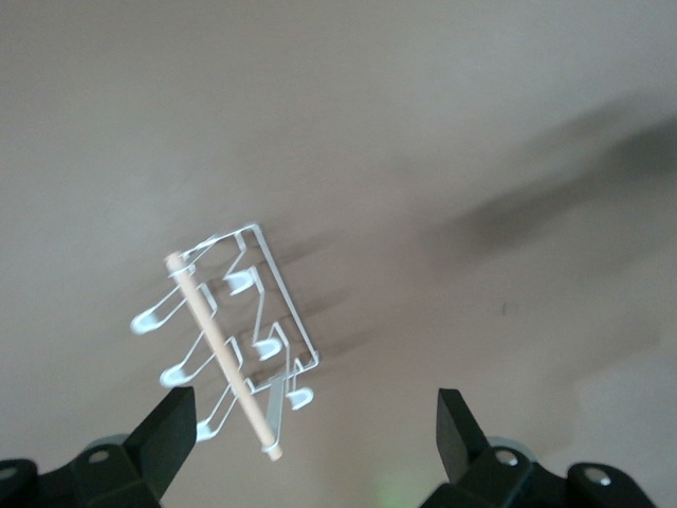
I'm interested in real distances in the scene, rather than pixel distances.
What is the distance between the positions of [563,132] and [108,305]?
27.48 inches

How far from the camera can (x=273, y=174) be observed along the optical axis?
1.845 ft

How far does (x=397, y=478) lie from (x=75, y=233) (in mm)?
617

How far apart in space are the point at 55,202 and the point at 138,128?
0.149 meters

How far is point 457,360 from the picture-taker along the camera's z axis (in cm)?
64.5

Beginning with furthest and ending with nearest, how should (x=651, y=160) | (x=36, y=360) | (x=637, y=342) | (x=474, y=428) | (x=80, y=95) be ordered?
1. (x=637, y=342)
2. (x=651, y=160)
3. (x=36, y=360)
4. (x=80, y=95)
5. (x=474, y=428)

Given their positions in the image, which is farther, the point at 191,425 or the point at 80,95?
the point at 80,95

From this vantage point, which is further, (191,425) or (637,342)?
(637,342)

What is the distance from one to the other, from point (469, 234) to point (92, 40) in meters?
0.563

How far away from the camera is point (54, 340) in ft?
1.883

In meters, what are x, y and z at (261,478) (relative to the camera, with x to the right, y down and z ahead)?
(-0.128, 0.352, 0.651)

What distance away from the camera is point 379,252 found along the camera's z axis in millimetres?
599

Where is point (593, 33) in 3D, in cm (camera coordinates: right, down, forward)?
(35.4, -31.6, 57.1)

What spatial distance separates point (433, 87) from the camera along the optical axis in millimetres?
563

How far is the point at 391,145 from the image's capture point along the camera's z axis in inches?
22.51

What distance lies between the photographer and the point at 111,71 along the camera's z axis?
51.7cm

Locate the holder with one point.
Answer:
[227, 340]

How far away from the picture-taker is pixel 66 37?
505 millimetres
